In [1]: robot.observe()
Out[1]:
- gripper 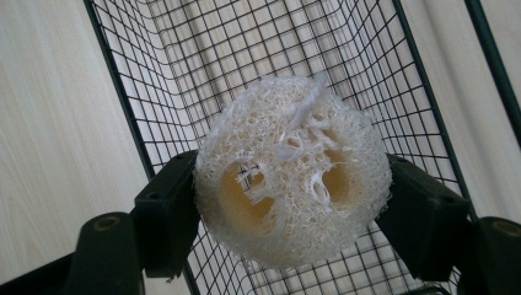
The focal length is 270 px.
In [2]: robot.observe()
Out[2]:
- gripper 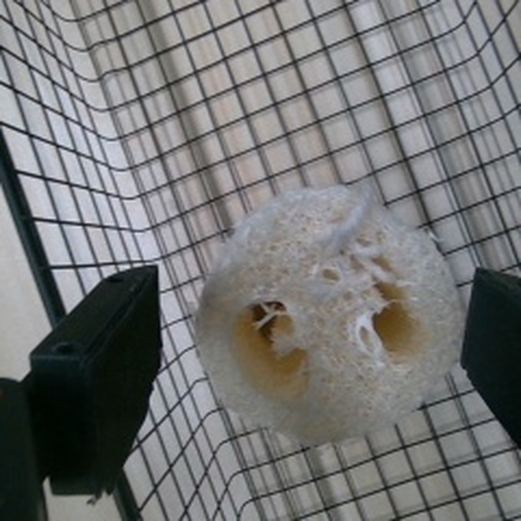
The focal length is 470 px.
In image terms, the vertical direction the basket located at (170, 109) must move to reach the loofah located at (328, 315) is down.
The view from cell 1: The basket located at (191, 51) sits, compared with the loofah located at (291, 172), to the left in the photo.
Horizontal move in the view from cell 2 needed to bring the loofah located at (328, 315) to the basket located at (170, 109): left.
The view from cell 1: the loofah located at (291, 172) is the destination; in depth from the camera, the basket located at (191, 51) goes closer
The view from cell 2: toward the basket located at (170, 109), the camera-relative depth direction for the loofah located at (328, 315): farther
